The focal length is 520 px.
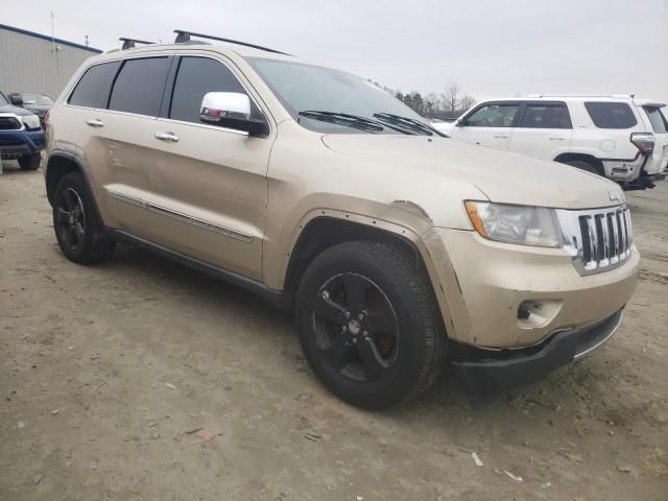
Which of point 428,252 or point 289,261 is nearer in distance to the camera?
point 428,252

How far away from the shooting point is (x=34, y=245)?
5031mm

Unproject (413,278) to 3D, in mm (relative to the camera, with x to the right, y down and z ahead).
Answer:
(345, 120, 2236)

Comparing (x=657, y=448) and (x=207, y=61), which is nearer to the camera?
(x=657, y=448)

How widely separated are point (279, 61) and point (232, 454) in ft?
7.80

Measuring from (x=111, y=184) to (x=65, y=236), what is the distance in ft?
3.20

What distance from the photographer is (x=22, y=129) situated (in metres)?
9.82

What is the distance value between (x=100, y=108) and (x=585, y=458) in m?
4.02

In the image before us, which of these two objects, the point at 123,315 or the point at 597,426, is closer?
the point at 597,426

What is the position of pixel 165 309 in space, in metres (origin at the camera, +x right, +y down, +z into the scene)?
(-1.19, 0.42, 3.65)

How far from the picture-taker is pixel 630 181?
28.1 feet

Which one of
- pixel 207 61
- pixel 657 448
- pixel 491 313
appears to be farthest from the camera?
pixel 207 61

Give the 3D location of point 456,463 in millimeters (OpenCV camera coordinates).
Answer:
(534, 929, 2252)

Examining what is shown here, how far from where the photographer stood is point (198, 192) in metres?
3.14

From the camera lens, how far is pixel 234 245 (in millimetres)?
2965

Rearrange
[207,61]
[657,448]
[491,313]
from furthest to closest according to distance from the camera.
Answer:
[207,61], [657,448], [491,313]

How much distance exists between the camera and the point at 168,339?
3.19 m

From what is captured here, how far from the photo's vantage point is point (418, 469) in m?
2.20

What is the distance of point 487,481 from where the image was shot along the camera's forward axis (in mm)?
2156

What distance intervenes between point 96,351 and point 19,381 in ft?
1.40

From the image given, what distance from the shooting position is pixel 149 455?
2148mm

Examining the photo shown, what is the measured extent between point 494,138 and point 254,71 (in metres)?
7.61

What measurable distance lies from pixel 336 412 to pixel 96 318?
1.84 m
